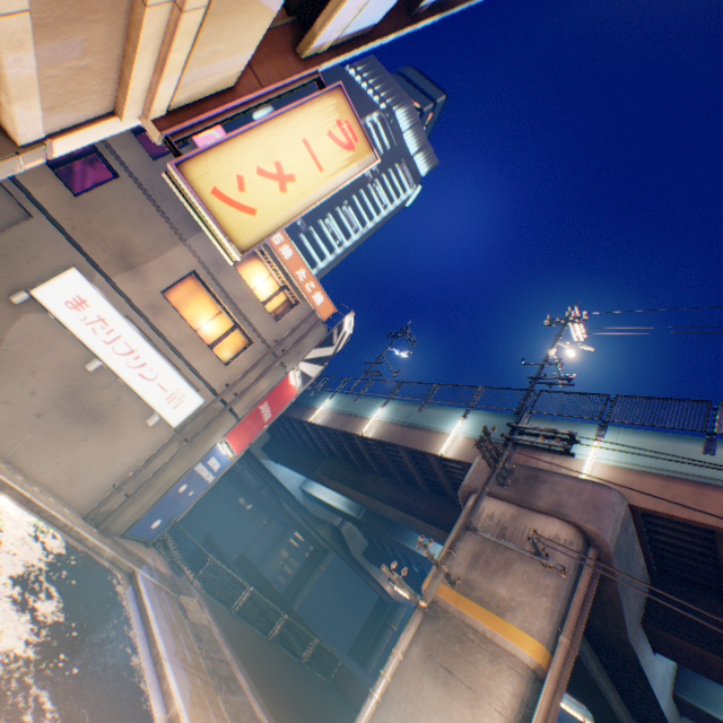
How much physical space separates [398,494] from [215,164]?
17.2 m

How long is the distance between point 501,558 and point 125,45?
11.6 m

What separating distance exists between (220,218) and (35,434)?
11331 millimetres

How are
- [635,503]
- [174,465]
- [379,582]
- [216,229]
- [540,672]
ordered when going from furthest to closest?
[379,582]
[174,465]
[635,503]
[540,672]
[216,229]

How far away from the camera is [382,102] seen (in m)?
57.8

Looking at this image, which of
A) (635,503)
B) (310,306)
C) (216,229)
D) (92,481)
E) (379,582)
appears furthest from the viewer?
(379,582)

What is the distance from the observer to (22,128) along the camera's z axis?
3.39 meters

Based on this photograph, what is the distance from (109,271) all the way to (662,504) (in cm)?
1792

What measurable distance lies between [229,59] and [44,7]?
2.12 meters

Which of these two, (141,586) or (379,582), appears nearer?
(141,586)

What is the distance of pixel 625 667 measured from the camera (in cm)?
1111

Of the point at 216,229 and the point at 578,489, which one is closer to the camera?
the point at 216,229

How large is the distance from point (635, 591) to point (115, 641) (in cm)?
1296

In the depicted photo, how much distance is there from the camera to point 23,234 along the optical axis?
11102mm

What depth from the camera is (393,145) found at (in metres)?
59.3

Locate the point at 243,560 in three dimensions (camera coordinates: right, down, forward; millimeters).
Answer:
(-9333, 15763, 28578)

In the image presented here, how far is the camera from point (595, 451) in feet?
36.2

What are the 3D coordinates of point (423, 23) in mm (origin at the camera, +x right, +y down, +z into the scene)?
(1262, -6935, 7410)

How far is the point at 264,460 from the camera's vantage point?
30781 millimetres

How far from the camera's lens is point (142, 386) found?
12891 mm

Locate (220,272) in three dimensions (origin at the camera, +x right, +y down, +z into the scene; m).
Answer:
(-5.76, -3.63, 14.80)

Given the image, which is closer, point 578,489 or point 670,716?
point 578,489

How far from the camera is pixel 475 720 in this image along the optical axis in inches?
287
